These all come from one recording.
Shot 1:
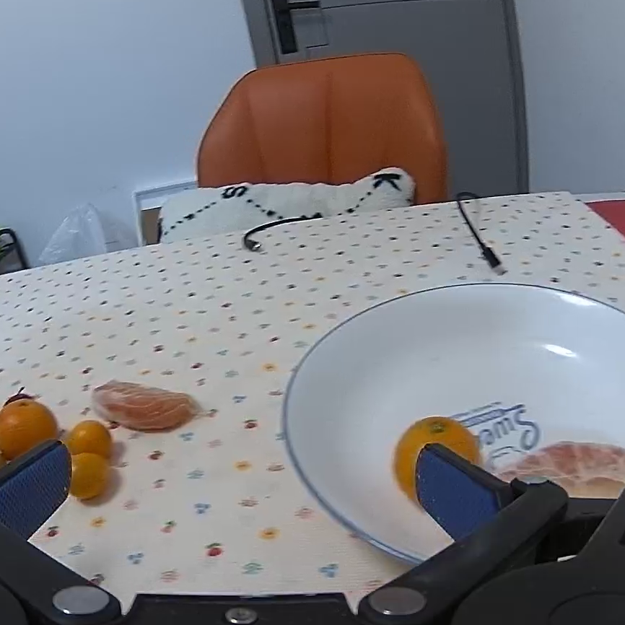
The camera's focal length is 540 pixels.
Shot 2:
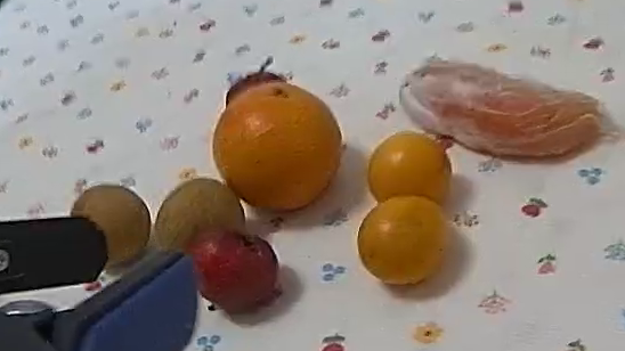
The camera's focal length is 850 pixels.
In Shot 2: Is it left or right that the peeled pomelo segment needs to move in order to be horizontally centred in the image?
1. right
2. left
2

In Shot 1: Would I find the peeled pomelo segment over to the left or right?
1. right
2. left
2

